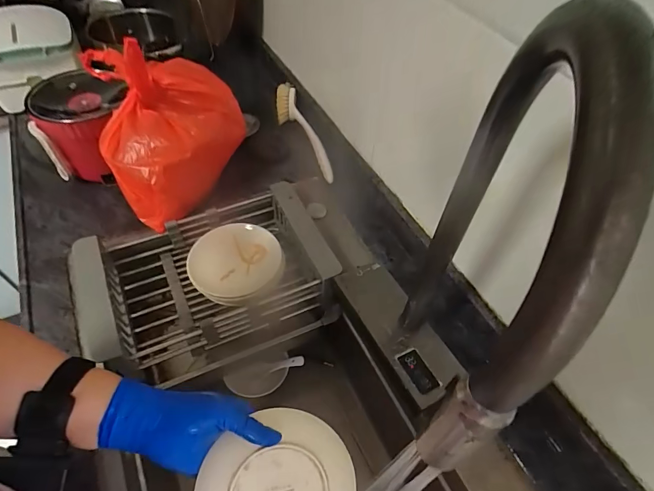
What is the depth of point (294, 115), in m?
0.77
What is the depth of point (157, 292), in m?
0.57
